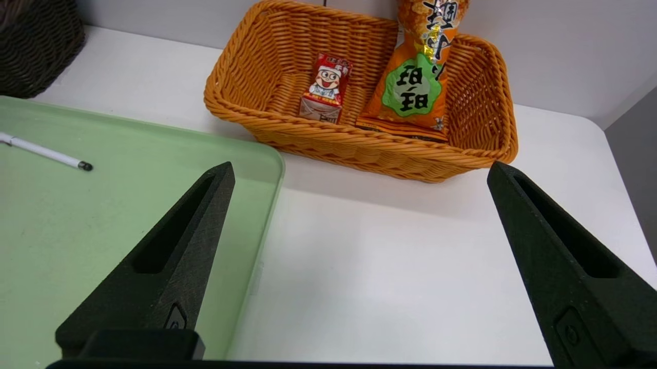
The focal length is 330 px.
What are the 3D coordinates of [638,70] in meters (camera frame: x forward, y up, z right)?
(0.407, 0.144, 0.378)

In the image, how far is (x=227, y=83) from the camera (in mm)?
330

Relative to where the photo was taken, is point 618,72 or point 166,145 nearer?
point 166,145

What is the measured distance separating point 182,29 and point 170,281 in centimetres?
48.8

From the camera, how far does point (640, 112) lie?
45.1 centimetres

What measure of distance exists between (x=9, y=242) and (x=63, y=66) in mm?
247

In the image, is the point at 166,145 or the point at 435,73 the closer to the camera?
the point at 435,73

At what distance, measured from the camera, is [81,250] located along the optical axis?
30.1cm

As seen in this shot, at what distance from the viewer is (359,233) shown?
337mm

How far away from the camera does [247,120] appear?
0.293 metres

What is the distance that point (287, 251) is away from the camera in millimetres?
320

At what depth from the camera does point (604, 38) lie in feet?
1.254

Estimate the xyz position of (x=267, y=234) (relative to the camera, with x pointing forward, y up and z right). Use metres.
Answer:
(0.325, -0.046, -0.062)

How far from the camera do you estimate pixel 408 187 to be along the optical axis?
0.373 metres

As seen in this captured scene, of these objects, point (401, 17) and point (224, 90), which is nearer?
point (224, 90)

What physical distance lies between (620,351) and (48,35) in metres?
0.545

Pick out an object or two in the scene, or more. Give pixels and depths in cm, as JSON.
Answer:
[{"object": "snack bag", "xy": [416, 87], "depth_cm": 34.8}, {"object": "red carton", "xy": [326, 87], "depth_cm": 36.6}]

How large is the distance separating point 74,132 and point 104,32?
198 mm
